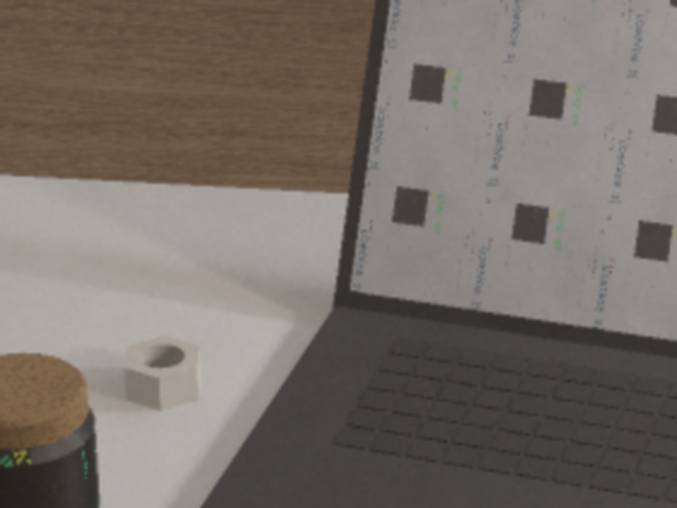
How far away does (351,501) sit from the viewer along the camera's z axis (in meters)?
1.335

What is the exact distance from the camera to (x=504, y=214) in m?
1.479

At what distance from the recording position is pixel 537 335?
4.836ft

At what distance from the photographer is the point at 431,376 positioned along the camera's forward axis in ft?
4.716

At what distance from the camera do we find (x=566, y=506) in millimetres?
1330

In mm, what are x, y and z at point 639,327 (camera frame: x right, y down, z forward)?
(162, 40, 1458)

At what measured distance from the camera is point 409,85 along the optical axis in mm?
1495

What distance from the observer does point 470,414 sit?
1403 mm

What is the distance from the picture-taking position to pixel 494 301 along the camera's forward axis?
148.0 centimetres

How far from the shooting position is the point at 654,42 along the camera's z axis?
1.457 metres
